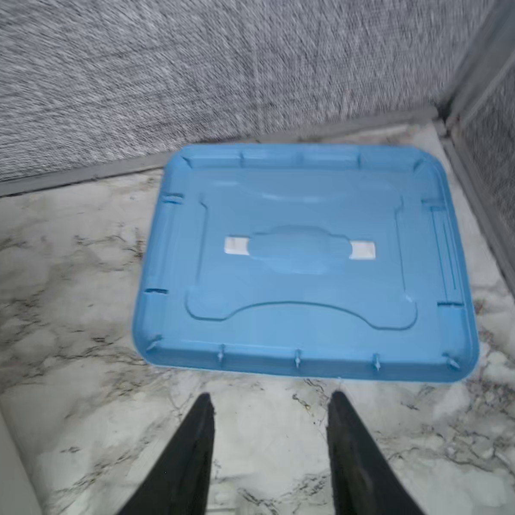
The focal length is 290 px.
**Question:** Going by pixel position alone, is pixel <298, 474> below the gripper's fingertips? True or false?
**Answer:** true

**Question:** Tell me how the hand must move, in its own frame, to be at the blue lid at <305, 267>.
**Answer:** 4.8 cm to the right, 7.4 cm down, 21.1 cm forward

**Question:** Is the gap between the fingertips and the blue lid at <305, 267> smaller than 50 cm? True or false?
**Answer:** true

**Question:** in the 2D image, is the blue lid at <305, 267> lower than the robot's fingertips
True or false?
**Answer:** false

